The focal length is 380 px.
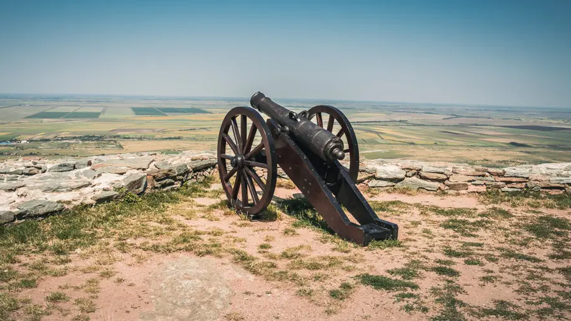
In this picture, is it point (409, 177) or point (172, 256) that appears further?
point (409, 177)

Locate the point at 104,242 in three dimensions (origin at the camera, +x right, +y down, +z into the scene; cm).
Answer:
(-264, 120, 536)

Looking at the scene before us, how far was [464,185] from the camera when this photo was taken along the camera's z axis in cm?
957

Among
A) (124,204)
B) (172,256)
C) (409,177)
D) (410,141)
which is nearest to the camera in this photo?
(172,256)

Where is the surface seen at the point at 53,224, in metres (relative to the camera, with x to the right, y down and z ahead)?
(-3.70, 1.02, 5.80)

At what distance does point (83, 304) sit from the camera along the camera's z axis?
147 inches

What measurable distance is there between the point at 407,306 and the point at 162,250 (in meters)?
3.23

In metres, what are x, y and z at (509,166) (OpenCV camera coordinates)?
(5.94, 0.18, 10.78)

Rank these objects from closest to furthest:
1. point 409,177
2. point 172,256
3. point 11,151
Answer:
point 172,256
point 409,177
point 11,151

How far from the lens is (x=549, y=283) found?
4.67 m

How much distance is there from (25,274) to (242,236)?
298cm

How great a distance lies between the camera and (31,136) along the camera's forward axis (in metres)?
38.2

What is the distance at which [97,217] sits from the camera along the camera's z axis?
6.27 m

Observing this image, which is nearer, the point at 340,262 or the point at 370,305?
the point at 370,305

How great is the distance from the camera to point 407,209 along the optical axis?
26.4 feet

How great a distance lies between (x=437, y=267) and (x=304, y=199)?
374 centimetres

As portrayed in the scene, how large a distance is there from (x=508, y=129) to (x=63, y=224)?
70.0 m

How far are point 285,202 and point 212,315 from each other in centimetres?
444

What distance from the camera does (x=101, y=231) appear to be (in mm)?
5824

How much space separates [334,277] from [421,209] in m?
4.03

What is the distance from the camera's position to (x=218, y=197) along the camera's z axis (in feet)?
27.5

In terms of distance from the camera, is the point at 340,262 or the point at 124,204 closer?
the point at 340,262

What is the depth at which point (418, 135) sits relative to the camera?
4981 cm
